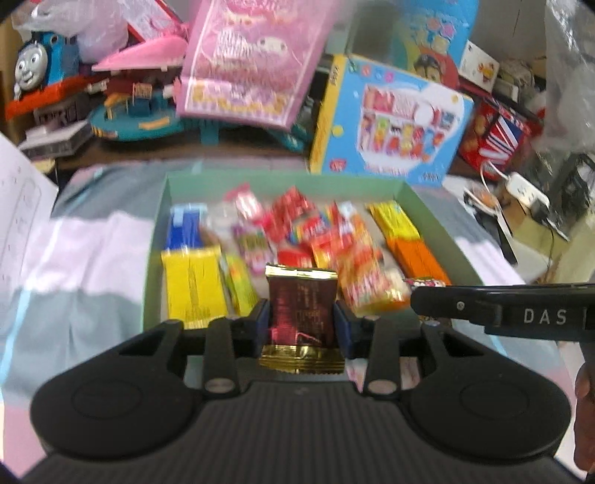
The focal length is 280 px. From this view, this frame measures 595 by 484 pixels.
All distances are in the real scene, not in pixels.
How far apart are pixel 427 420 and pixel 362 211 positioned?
42.0cm

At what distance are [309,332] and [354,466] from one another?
0.367 ft

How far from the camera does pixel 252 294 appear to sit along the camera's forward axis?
0.260 m

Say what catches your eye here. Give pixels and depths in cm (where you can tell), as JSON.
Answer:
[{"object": "blue toy train", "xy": [40, 63]}, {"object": "pink bag", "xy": [253, 63], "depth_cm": 36.5}, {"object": "power strip", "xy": [528, 189], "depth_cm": 56.2}, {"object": "blue toy carton", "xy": [394, 130], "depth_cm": 48.9}, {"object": "green box", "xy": [156, 237], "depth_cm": 27.2}]

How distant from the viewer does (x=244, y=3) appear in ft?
0.956

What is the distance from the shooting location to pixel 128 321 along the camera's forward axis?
23.7 cm

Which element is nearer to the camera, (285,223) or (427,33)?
(285,223)

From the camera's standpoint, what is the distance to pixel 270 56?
36.0 centimetres

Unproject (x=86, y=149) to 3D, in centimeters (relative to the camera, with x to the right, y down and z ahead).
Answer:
(-46.0, -19.1, 44.3)

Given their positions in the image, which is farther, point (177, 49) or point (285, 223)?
point (177, 49)

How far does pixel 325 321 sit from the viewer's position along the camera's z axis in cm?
14.9

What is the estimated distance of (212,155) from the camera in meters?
0.494

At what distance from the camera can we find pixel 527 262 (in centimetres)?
52.5

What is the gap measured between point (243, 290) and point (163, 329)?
17.1 cm

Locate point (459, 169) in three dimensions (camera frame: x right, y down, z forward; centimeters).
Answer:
(48.8, -21.1, 72.6)

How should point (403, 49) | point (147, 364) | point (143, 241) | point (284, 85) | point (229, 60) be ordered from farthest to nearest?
point (403, 49), point (284, 85), point (229, 60), point (143, 241), point (147, 364)

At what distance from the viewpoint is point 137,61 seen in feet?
1.162

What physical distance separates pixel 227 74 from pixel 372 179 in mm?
296
